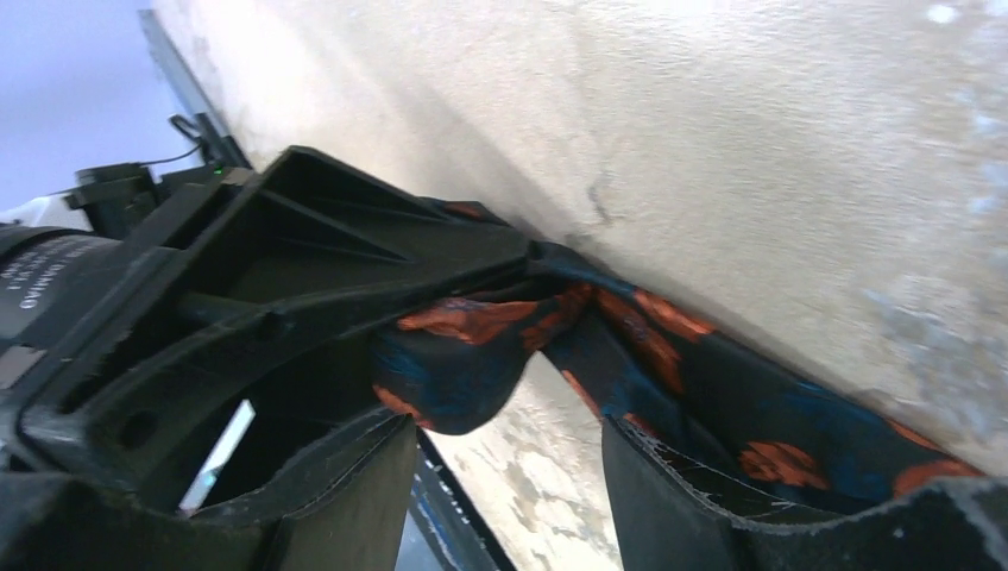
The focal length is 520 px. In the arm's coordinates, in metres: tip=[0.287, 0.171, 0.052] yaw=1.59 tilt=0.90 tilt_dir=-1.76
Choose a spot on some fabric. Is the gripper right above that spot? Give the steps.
Fabric: pixel (656, 369)
Spot straight below the gripper: (595, 364)
Error right in the image ≈ 0.020 m
Error up in the image ≈ 0.011 m
Image right, in the arm's axes = (cos(yaw), sin(yaw)) = (cos(1.59), sin(1.59)) = (-0.019, 1.000)
Image up, in the arm's axes = (-sin(yaw), cos(yaw)) = (-1.000, -0.019)
Move = error right × image right + error up × image up = 0.020 × (-0.019, 1.000) + 0.011 × (-1.000, -0.019) = (-0.011, 0.020) m
Goal = tip + move = (0.287, 0.171) + (-0.011, 0.020) = (0.276, 0.191) m
Length of the move = √((-0.011)² + 0.020²) = 0.023 m
Lined up (within 0.02 m)? 0.023 ≥ 0.02, so no
